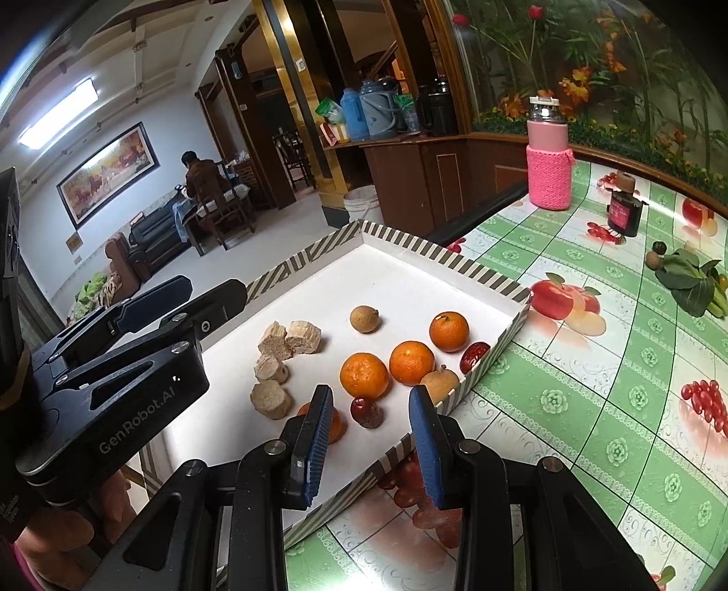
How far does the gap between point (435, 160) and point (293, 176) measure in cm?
341.4

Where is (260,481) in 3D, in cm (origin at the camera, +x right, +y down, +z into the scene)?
(-2.8, 4.2, 6.2)

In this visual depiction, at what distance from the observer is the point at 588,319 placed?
0.203 meters

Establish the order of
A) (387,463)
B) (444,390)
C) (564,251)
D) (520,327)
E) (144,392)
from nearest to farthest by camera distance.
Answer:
(144,392) < (387,463) < (444,390) < (520,327) < (564,251)

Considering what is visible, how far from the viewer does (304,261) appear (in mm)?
309

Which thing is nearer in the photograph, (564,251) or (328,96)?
(564,251)

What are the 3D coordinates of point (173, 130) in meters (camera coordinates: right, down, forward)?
(-3.134, -3.139, 2.922)

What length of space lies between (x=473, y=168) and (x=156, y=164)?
4723 millimetres

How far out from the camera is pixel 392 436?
17.8cm

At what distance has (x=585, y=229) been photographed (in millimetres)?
301

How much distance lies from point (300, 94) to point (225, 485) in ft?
7.532

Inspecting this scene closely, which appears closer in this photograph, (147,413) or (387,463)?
(147,413)

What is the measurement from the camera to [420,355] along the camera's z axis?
0.624 ft

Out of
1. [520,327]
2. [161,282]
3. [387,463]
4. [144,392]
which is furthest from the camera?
[161,282]

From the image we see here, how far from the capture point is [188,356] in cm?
7.9

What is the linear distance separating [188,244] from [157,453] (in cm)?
433.0

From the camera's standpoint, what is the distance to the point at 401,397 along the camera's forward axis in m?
0.197

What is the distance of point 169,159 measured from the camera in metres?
3.152

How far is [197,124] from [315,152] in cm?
330.1

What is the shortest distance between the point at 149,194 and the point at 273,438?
5118 mm

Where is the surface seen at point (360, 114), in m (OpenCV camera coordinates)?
(-0.032, -1.198, 1.285)

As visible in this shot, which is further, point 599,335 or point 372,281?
point 372,281

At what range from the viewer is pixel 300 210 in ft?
9.964
